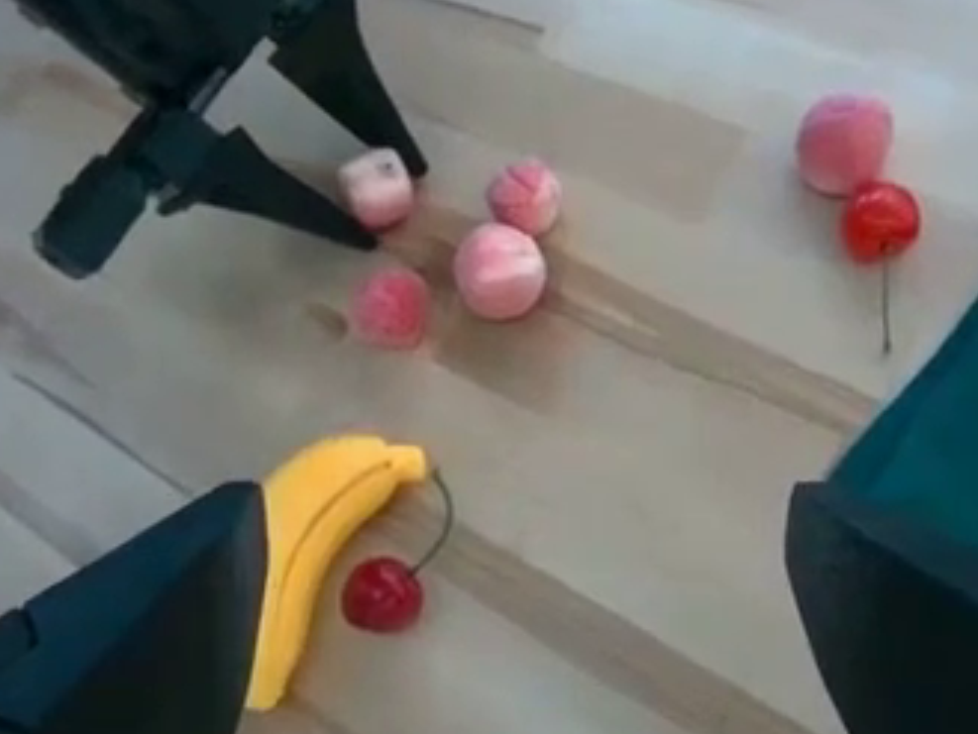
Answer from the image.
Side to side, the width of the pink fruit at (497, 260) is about thirty-one millimetres.
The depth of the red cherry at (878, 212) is three hundred eleven millimetres.
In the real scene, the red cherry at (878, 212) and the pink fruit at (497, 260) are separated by one hundred twenty-four millimetres, point to point.
